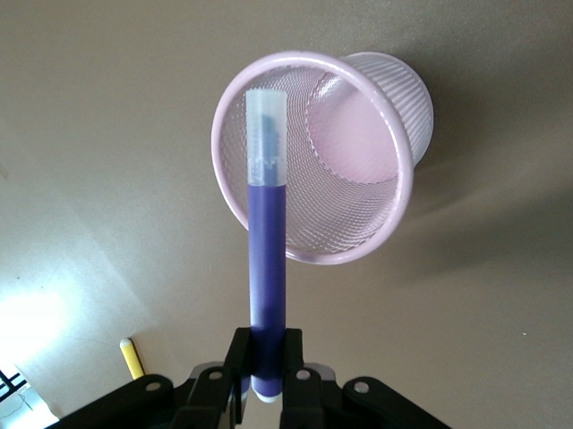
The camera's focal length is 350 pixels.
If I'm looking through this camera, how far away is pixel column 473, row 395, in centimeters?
26.9 cm

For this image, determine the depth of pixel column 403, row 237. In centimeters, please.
24.1 cm

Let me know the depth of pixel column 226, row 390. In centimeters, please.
11.0 cm

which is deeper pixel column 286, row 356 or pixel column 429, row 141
pixel column 429, row 141

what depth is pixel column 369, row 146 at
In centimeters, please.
22.1 cm

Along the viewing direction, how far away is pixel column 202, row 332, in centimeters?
41.3 cm

